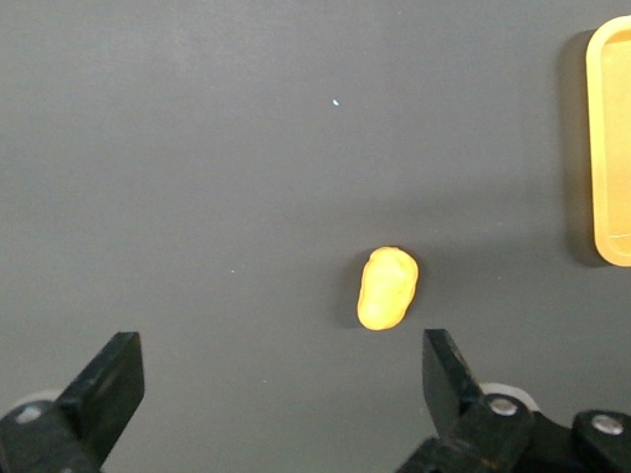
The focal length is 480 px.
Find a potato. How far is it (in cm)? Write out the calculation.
Position in the image: (388, 288)
Edge pixels: (378, 331), (396, 247)
Apparent size = sqrt((396 - 378)**2 + (331 - 247)**2) = 86 px
Real size ~ 9.3 cm
Distance from the camera = focal length * real size / apparent size = 480 * 9.3 / 86 = 51.9 cm
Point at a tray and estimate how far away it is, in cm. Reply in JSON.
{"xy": [596, 127], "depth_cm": 50.1}
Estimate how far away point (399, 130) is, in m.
0.53
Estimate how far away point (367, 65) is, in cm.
51.7
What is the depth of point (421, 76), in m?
0.52
